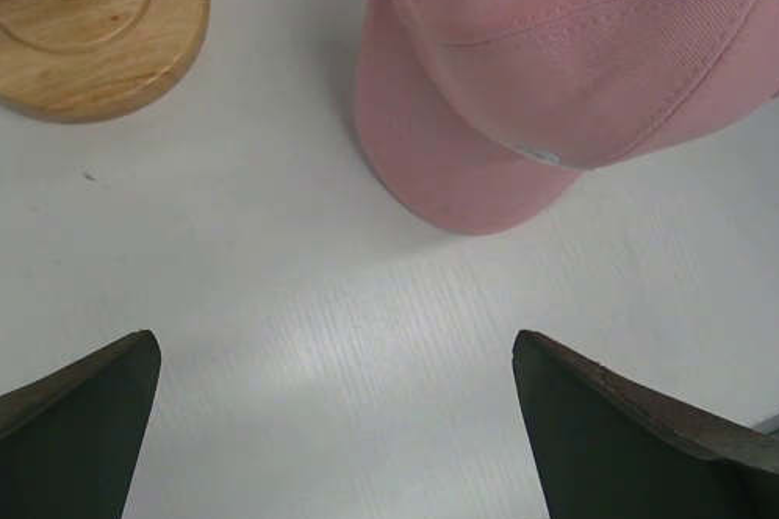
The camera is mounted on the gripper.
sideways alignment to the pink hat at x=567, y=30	3 inches to the right
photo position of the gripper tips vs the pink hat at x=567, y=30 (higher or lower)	lower
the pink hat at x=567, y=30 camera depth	7 inches
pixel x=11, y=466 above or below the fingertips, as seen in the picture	below
